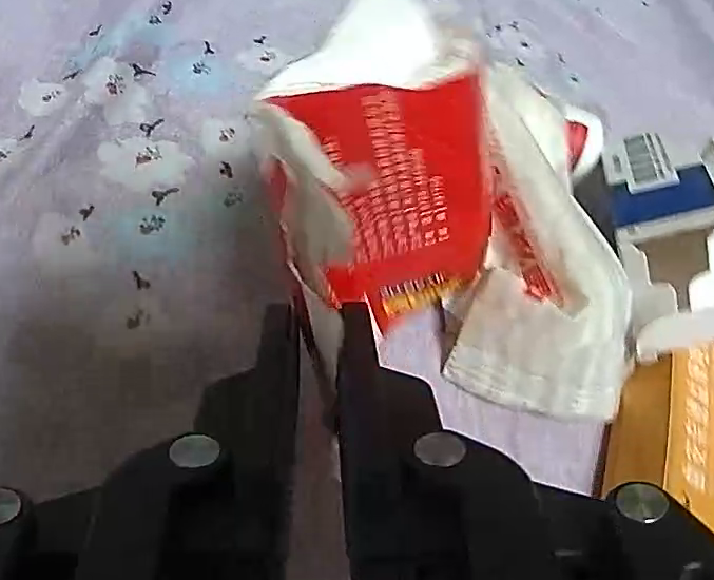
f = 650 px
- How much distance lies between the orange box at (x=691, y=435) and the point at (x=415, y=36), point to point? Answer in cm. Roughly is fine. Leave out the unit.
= 13
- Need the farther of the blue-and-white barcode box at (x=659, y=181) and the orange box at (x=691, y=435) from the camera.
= blue-and-white barcode box
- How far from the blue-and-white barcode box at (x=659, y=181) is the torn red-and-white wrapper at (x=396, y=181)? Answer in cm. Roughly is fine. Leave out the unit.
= 11
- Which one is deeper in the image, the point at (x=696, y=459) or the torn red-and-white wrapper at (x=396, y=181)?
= point at (x=696, y=459)
